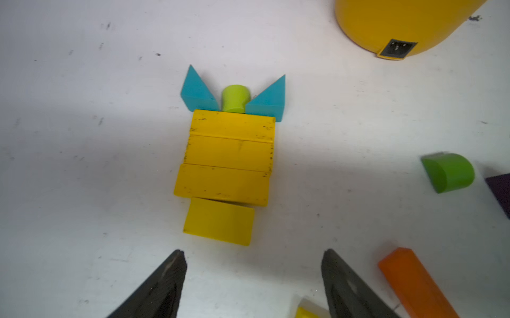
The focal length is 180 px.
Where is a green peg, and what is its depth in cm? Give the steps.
Pixel: (235, 97)
Edges: (236, 84), (236, 112)
Apparent span = 112 - 84 = 28 px
Real span: about 3.2 cm
Distance from the camera = focal length * real span / apparent span = 180 * 3.2 / 28 = 20.6 cm
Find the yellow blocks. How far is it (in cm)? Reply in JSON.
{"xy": [229, 154], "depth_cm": 18.1}
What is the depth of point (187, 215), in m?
0.162
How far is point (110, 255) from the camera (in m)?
0.165
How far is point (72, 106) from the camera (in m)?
0.216
